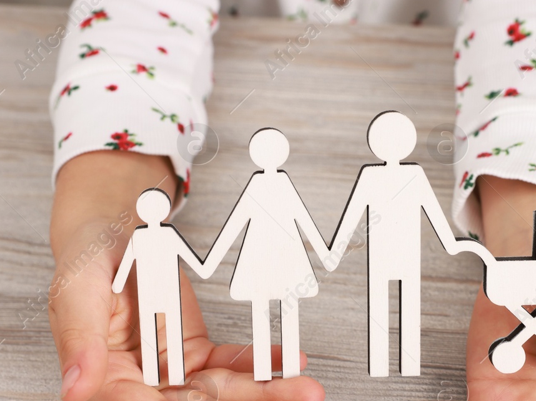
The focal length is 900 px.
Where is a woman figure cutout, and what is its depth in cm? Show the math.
Pixel: (271, 252)
Edges: (265, 128), (269, 377)
Size in pixels = sqrt((269 - 265)^2 + (377 - 128)^2) = 249 px
True size: about 10.5 cm
Depth = focal length * true size / size in pixels = 900 * 10.5 / 249 = 38.0 cm
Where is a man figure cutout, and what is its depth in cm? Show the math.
Pixel: (394, 237)
Edges: (394, 111), (402, 375)
Size in pixels = sqrt((402 - 394)^2 + (375 - 111)^2) = 264 px
True size: about 11.0 cm
Depth = focal length * true size / size in pixels = 900 * 11.0 / 264 = 37.5 cm
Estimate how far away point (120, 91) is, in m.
0.51
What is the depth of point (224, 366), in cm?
40.9
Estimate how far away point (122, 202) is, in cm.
46.8
